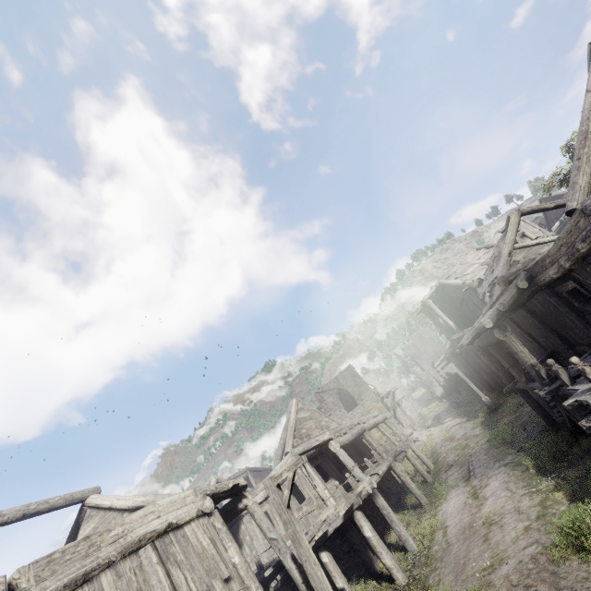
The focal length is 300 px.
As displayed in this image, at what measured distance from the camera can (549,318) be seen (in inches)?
447

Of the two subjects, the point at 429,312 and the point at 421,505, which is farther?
the point at 429,312

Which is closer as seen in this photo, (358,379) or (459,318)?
(459,318)

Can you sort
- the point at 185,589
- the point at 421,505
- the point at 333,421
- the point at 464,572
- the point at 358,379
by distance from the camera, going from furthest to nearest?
the point at 358,379 → the point at 333,421 → the point at 421,505 → the point at 464,572 → the point at 185,589

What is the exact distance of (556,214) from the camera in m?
33.6

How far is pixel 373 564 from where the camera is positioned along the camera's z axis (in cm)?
1255

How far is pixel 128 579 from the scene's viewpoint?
649 centimetres

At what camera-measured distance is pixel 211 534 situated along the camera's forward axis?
28.4ft

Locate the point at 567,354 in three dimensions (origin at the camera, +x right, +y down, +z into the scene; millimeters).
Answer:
(11087, 2391, 12047)

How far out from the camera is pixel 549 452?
1039 cm

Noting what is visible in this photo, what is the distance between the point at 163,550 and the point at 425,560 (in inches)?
348

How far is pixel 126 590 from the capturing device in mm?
6309

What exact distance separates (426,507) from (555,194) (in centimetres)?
3463

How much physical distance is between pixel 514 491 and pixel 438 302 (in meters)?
24.8

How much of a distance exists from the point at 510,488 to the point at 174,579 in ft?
35.9

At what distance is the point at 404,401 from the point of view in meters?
54.3

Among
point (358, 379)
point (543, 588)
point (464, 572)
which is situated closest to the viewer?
point (543, 588)

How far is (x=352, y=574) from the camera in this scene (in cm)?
1287

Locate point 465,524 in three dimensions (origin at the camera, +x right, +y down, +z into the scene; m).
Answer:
(5.95, 8.01, 10.31)

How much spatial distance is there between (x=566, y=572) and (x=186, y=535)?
28.4ft

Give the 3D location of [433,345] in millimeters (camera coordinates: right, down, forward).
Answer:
(25856, 9426, 55344)

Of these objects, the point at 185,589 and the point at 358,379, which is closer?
the point at 185,589

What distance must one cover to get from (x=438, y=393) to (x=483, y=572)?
167 ft
